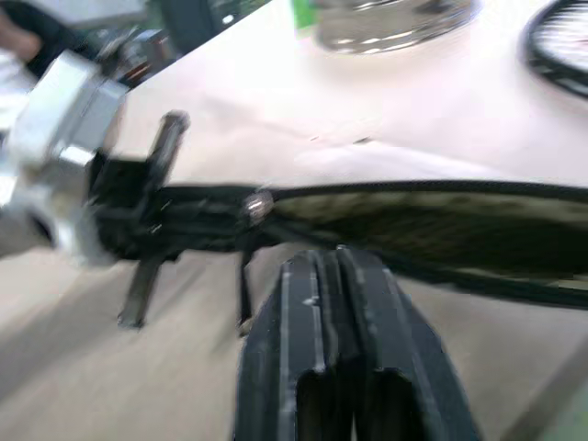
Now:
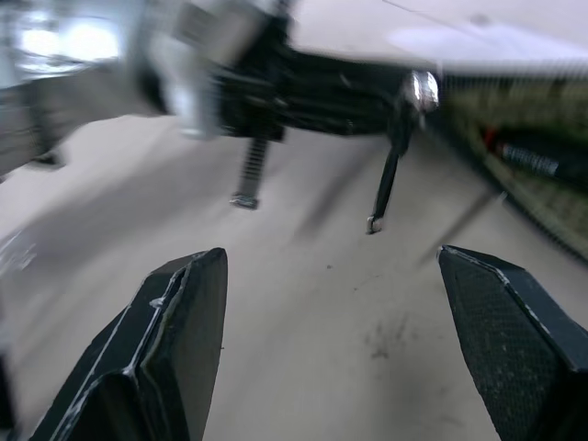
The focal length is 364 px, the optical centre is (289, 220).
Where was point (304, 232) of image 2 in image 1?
[218, 348]
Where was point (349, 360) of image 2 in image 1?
out of view
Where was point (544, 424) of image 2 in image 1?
on the gripper
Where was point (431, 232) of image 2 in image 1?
hidden
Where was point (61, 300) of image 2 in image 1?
out of view
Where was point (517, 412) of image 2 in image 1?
on the gripper
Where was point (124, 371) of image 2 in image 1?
on the gripper
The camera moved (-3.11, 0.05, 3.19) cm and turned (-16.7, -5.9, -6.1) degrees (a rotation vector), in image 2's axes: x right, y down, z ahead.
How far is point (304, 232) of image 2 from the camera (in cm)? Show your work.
Match in image 1: (218, 348)
Lens distortion: small
With the camera's turn undone = (218, 348) rotated by (16.7, 5.9, 6.1) degrees = (252, 230)
Shift in x = 252 - 304 = -52 px
Pixels from centre = 252 - 289 = -37 px
Depth = (focal length × move right - pixels from centre × move ahead) / shift = (364 × (-3.11) - (-37) × 3.19) / (-52) = (-1132.04 - (-118.03)) / (-52) = -1014.01 / (-52) = 19.5 cm
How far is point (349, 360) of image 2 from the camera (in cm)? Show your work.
Match in image 1: out of view, so can't triangulate
Depth ≈ 15.1 cm
